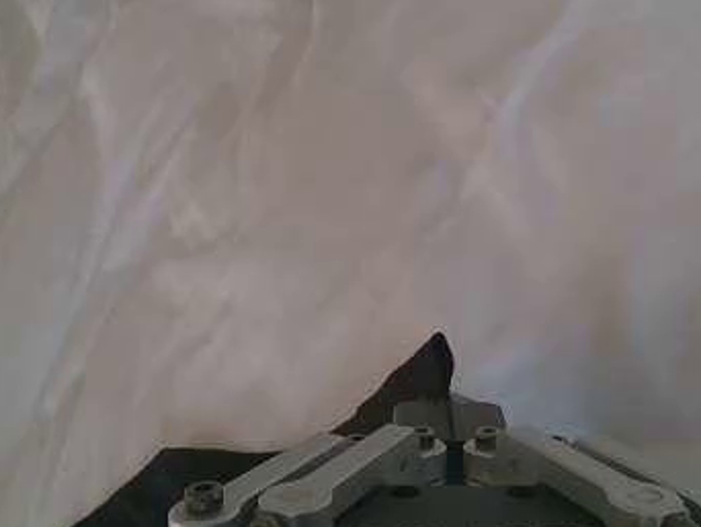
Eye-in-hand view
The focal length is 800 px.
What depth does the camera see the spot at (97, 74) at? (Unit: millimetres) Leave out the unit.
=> 665
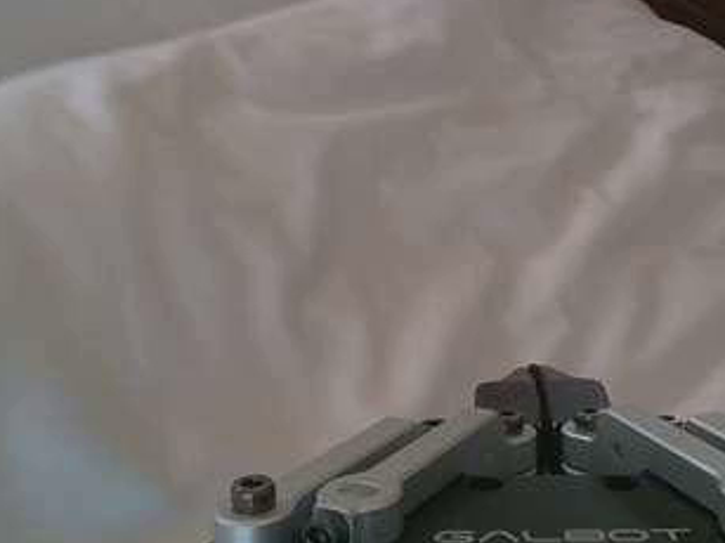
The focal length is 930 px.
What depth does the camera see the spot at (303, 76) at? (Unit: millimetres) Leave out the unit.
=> 572
